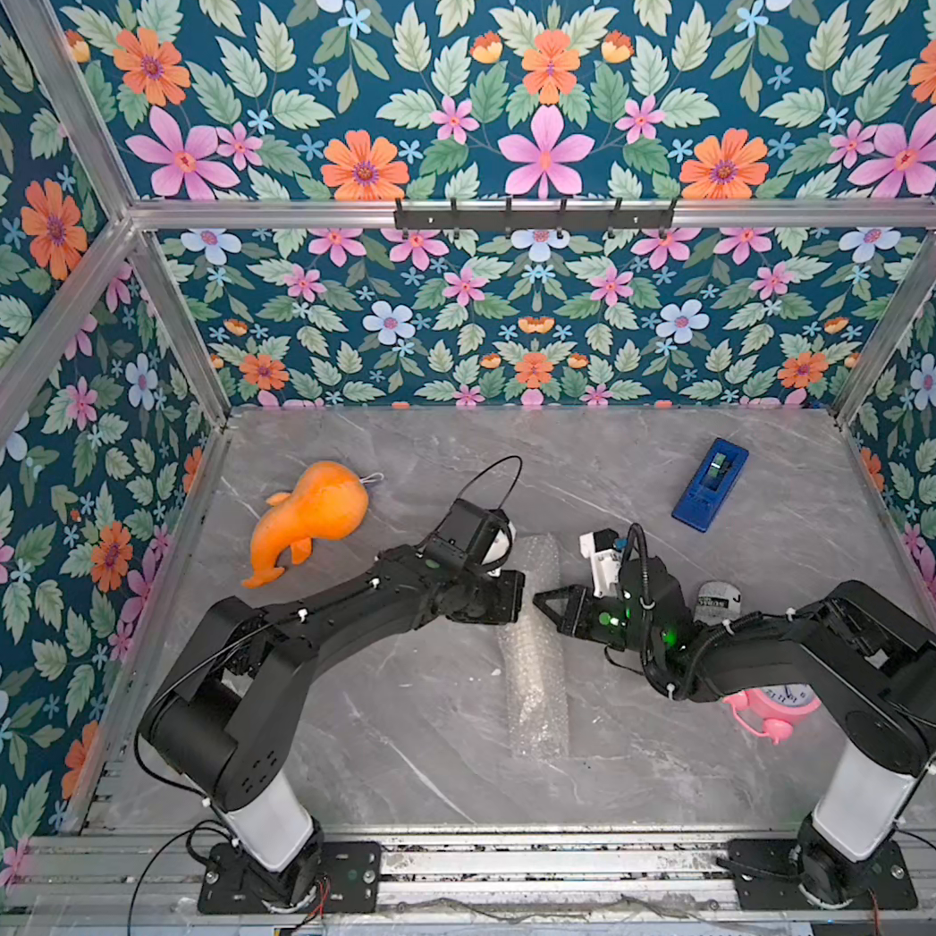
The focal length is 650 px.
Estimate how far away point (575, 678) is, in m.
0.905
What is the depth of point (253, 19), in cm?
77.1
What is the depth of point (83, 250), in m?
0.883
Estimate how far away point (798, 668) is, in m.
0.526
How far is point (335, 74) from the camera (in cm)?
81.6
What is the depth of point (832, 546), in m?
1.046
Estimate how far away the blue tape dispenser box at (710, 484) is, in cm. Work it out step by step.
Real span: about 16.4 cm
Edge pixels: (687, 525), (733, 442)
Span in the image = sqrt((733 - 687)^2 + (525 - 442)^2) = 95 px
Distance = focal length * real span / span in the image = 650 * 16.4 / 95 = 112.2 cm
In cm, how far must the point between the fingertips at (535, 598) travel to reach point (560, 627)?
9.5
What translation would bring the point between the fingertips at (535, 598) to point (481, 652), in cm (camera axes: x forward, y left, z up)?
1.2, 7.7, -7.8
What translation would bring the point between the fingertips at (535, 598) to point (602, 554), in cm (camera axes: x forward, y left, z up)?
-5.2, -8.4, 6.8
